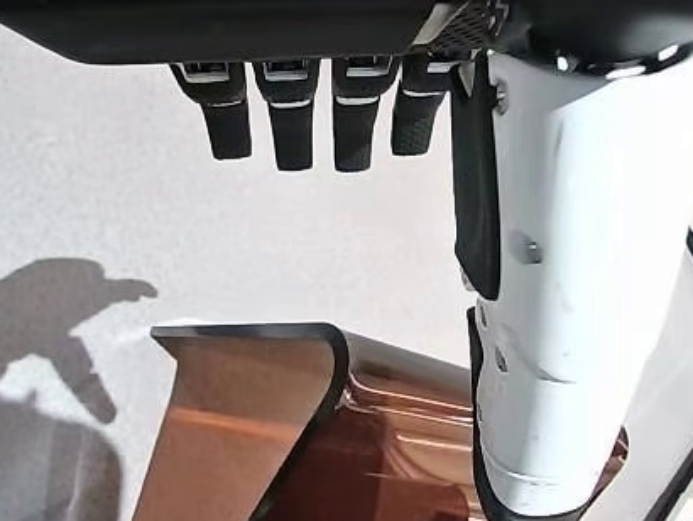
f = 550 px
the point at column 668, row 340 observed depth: 1.34 meters.
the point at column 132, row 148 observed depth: 0.60 meters.
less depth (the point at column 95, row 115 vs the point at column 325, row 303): The point at column 95, row 115.
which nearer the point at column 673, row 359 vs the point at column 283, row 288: The point at column 283, row 288.
